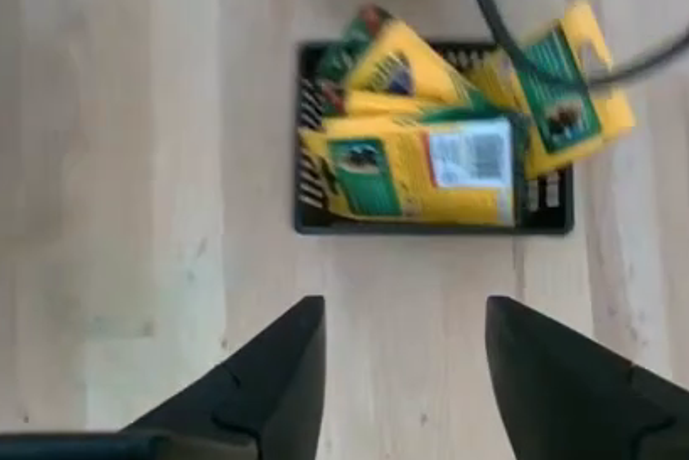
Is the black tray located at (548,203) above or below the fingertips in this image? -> Above
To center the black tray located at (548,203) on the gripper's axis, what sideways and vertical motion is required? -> 10.7 centimetres right and 4.7 centimetres down
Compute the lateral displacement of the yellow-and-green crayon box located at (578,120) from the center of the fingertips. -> 10.7 centimetres right
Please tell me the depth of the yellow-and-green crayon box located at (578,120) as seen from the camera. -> About 28.4 centimetres
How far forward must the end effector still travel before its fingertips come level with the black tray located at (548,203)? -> About 21.7 centimetres
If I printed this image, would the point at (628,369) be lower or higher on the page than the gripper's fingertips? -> Lower
